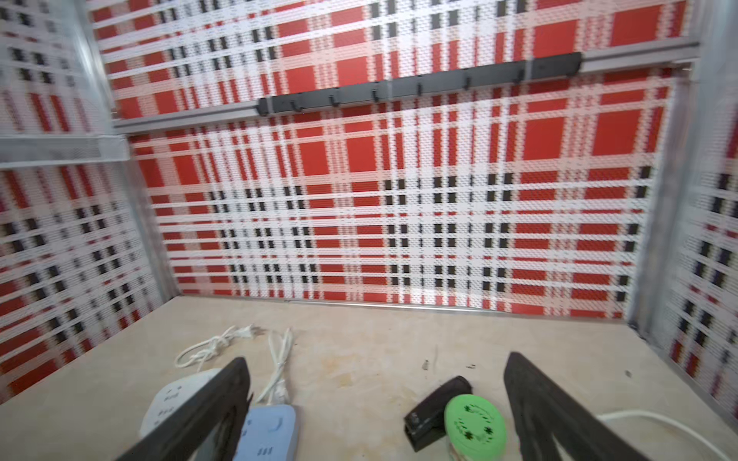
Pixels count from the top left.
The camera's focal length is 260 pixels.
Prompt: How far is pixel column 660, row 396 from where the picture was taken? Give it in centimeters.
Response: 36.4 centimetres

Prompt: Please tell me the depth of pixel column 323, row 89 as seen from the camera. Give it in centimeters.
Response: 51.1 centimetres

Prompt: At what distance from the camera does pixel column 243, row 340 appear? Give it in centimeters.
Response: 55.4 centimetres

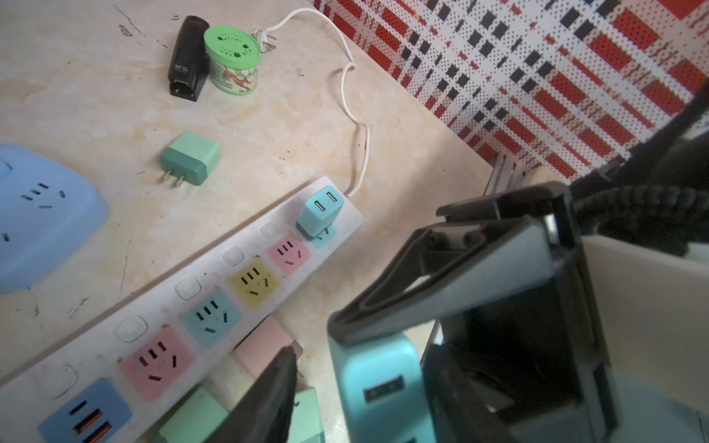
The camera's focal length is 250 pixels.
Prompt: How far is pixel column 345, row 80 from where the picture was taken? Give it in centimeters.
Response: 48.4 centimetres

Prompt: Please tell me the depth of pixel column 298, row 58 as seen from the camera. Give it in centimeters.
Response: 45.7 centimetres

Prompt: At what distance from the camera does pixel column 103, row 305 appear? Give it in centimeters.
Response: 20.9 centimetres

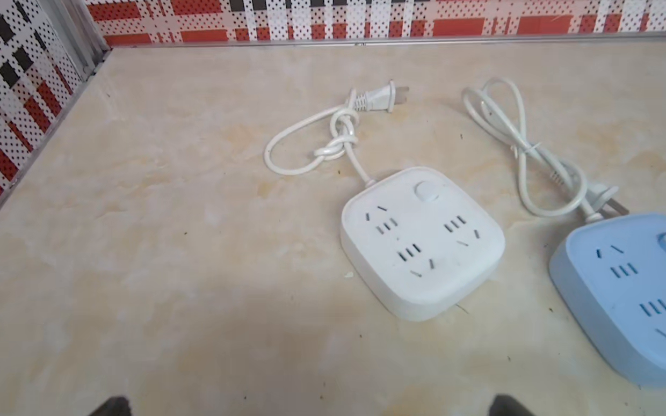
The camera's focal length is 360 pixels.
Prompt: How far is pixel column 590, row 72 from where the picture was taken? Give it in centimeters.
Response: 43.5 centimetres

Prompt: Please tell me the depth of pixel column 185, row 250 as seen from the camera. Give it in centimeters.
Response: 29.2 centimetres

Prompt: At what distance from the camera does pixel column 540, row 111 appear? Give it in centimeters.
Response: 39.3 centimetres

